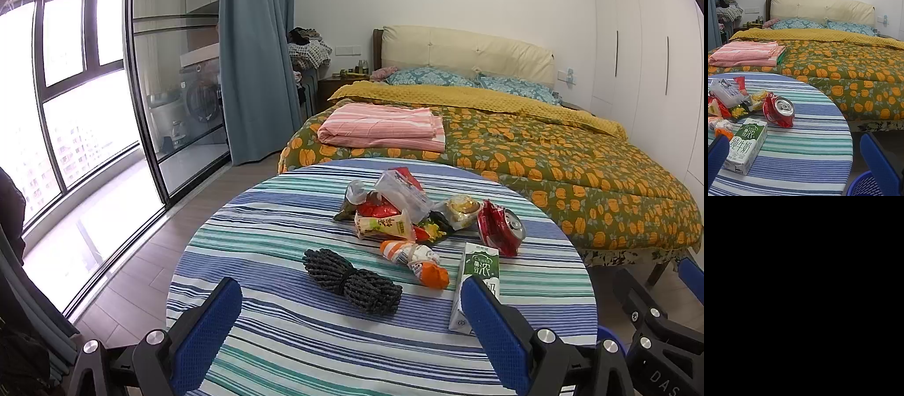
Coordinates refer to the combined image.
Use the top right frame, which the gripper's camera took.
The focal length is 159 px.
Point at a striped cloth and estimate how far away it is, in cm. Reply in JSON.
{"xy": [794, 179], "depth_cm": 24.8}
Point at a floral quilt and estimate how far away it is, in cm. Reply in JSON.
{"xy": [871, 69], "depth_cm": 71.0}
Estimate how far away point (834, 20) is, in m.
2.173
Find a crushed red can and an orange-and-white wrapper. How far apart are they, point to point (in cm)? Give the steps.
Crushed red can: pixel (780, 111), depth ≈ 34.6 cm
Orange-and-white wrapper: pixel (719, 126), depth ≈ 32.0 cm
Difference in the image plane ≈ 13.9 cm
Depth difference = 34.6 - 32.0 = 2.6 cm
Distance = √(difference in the image plane² + depth difference²) = √(13.9² + 2.6²) = 14.1 cm
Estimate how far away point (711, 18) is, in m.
1.722
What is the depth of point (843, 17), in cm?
214.2
